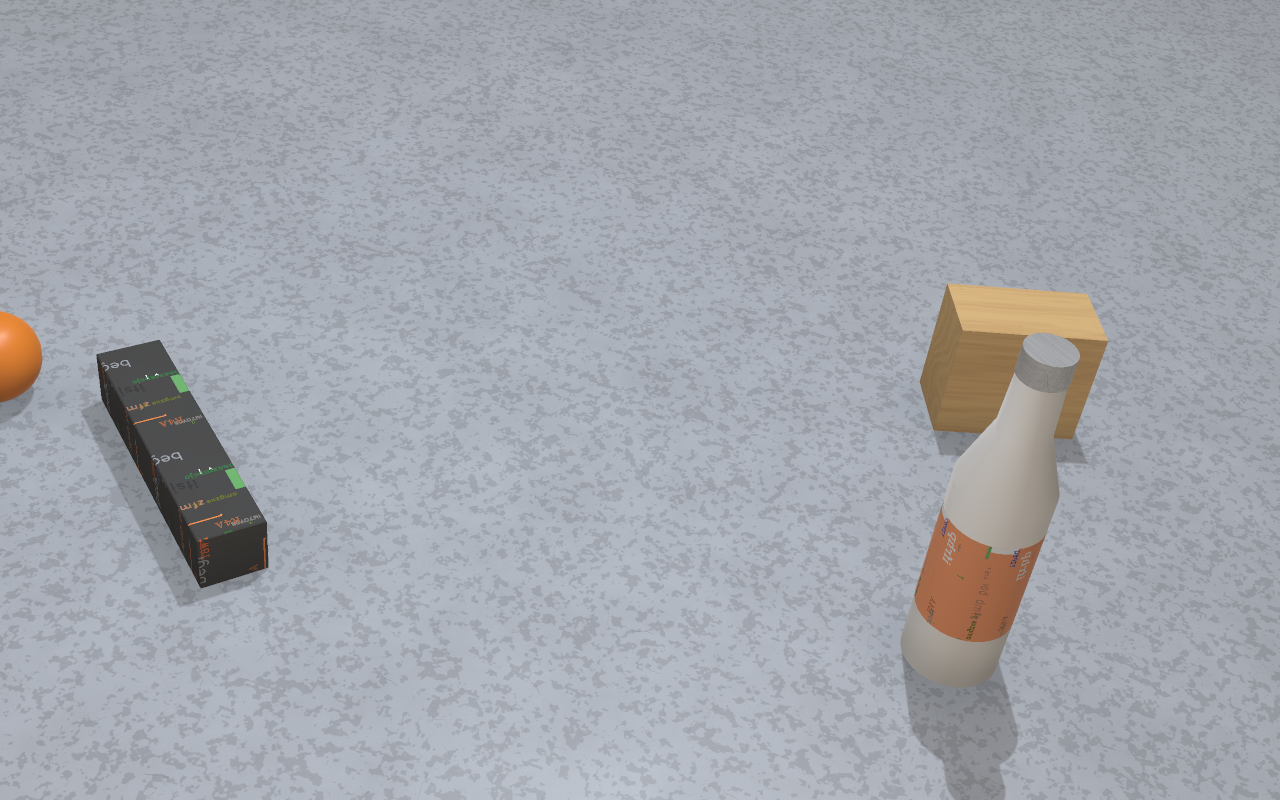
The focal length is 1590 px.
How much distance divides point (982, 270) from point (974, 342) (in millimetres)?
242

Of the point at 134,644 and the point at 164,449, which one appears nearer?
the point at 134,644

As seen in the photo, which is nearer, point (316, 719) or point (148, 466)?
point (316, 719)

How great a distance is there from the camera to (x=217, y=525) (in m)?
0.933

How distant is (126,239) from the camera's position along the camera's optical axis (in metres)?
1.218

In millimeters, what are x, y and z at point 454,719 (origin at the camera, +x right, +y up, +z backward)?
(-104, -179, -891)

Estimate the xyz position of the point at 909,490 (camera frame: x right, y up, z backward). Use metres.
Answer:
(0.185, -0.062, -1.091)

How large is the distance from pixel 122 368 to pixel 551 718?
1.232 feet

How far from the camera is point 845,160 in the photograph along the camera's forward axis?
1.444m

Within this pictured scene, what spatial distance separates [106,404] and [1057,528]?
0.643 meters

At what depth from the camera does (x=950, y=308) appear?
112.4 cm

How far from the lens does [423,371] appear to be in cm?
113.3

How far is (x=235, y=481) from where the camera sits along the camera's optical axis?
96.4cm

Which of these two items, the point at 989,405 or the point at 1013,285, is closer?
the point at 989,405

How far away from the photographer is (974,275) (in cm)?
131.6

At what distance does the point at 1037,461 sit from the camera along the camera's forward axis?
33.78 inches

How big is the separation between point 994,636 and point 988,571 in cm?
5.7
